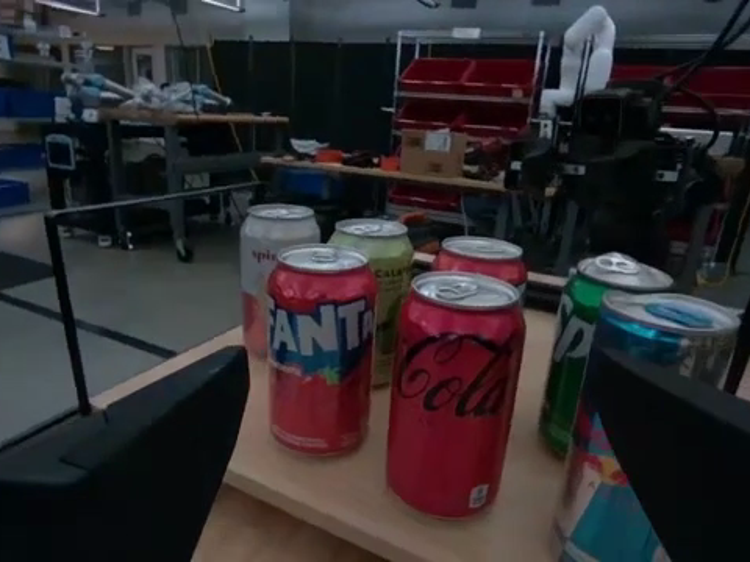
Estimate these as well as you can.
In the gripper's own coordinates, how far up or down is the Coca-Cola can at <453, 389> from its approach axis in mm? down: 72 mm
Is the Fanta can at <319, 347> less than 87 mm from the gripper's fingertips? nope
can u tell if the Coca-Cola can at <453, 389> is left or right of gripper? right
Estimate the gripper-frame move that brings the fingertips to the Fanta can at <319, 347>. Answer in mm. left: 44 mm, down: 73 mm, forward: 157 mm
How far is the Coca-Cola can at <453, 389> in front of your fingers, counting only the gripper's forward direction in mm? 111 mm
